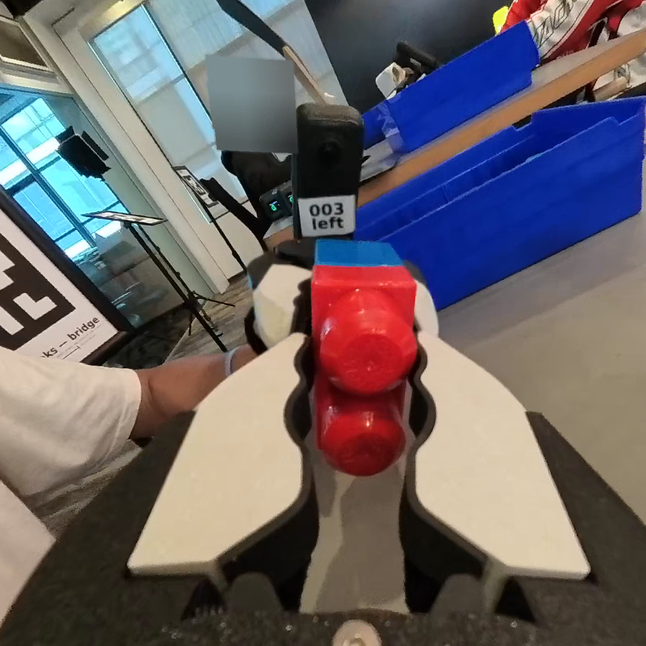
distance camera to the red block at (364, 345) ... 0.11 m
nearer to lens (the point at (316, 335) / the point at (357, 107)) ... the point at (316, 335)
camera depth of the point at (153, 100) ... 4.81 m
